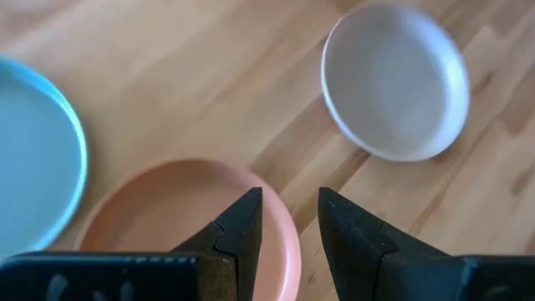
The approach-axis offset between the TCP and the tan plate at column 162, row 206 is 11.6 centimeters.
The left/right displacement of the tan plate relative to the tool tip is 10.7 centimeters to the left.
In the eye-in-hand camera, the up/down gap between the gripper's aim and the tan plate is 7.3 centimeters down.
